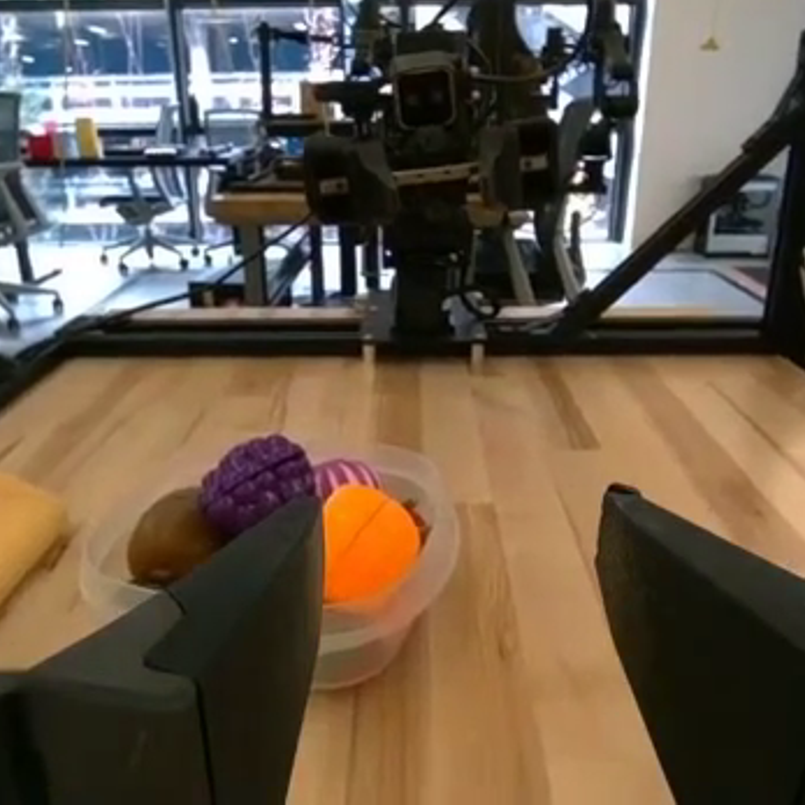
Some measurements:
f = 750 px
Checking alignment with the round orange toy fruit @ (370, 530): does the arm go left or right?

left

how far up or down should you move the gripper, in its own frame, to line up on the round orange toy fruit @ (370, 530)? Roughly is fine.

4in down

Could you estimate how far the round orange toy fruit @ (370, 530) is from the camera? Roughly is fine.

12in

